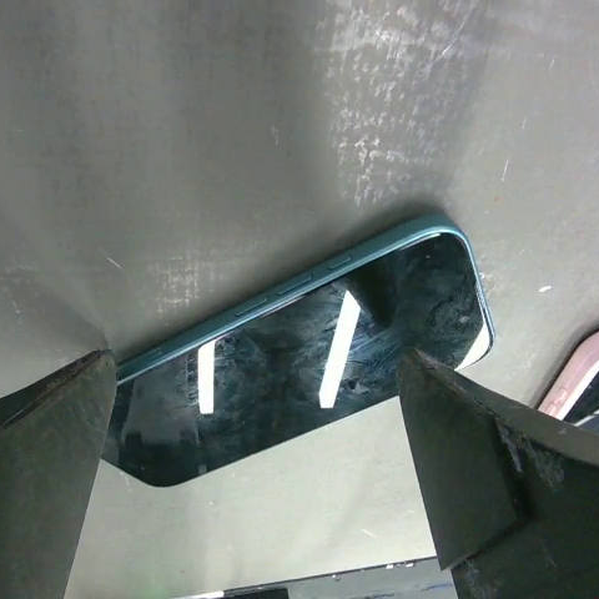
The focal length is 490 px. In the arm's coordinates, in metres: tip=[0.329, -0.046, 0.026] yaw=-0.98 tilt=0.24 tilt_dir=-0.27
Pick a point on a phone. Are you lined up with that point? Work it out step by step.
Phone: at (301, 356)
Going straight down, the gripper lands at: (250, 348)
Offset right in the picture: about 0.017 m
Offset up in the picture: about -0.007 m
Picture right, in the arm's axes = (cos(yaw), sin(yaw)) = (cos(-0.98), sin(-0.98)) = (0.557, -0.830)
Picture up, in the arm's axes = (-sin(yaw), cos(yaw)) = (0.830, 0.557)
Move = offset right * picture right + offset up * picture up = 0.017 * (0.557, -0.830) + (-0.007) * (0.830, 0.557) = (0.004, -0.018) m
New position = tip + move = (0.329, -0.046) + (0.004, -0.018) = (0.333, -0.064) m
Distance to move = sqrt(0.004^2 + (-0.018)^2) = 0.018 m
Lined up (within 0.02 m)? 0.018 < 0.02, so yes
